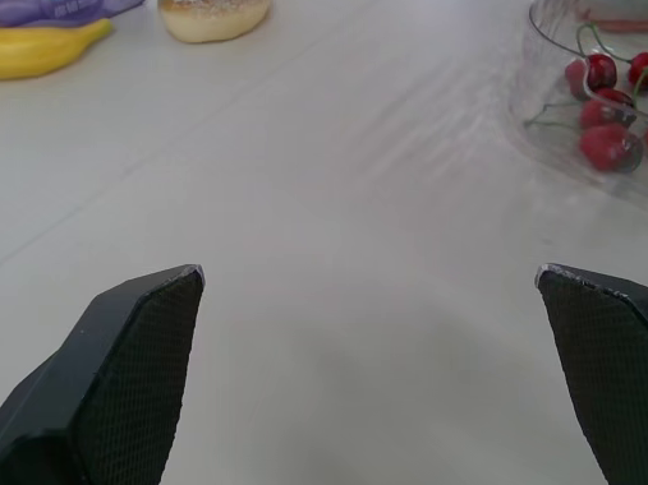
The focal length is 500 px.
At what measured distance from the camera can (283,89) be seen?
0.351 meters

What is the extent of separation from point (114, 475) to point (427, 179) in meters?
0.254

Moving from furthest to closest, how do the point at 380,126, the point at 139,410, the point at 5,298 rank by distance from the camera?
1. the point at 380,126
2. the point at 5,298
3. the point at 139,410

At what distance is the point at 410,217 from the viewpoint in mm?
275

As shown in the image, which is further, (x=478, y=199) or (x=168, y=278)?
(x=478, y=199)

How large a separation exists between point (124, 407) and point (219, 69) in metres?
0.344

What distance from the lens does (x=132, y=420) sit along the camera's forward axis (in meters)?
0.067

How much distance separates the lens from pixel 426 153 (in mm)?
306

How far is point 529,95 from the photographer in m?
0.335

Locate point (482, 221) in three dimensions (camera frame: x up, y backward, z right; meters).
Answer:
(0.011, -0.272, 0.086)

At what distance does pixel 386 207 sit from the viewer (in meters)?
0.279

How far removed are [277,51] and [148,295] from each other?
344 millimetres

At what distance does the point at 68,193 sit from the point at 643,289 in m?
0.295

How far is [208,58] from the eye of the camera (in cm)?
38.1

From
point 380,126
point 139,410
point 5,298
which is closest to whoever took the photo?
point 139,410

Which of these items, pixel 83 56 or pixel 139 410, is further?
pixel 83 56

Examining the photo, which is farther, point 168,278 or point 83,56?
point 83,56

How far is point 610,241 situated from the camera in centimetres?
26.1

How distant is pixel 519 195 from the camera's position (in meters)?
0.282

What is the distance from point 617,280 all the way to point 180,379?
75 millimetres

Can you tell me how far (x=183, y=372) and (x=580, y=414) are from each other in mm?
71

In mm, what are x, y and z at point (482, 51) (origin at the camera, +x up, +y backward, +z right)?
(141, -370, 117)

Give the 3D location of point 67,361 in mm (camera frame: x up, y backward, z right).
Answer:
(-15, -63, -32)
